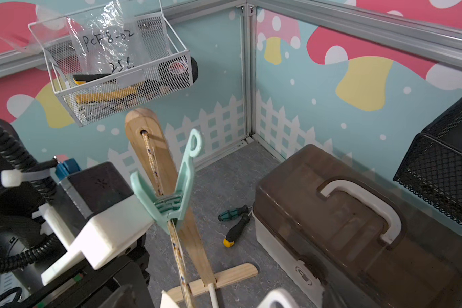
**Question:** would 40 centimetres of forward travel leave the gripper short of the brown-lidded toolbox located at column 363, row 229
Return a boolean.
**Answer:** False

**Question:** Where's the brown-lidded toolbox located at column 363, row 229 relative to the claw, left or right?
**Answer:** Right.

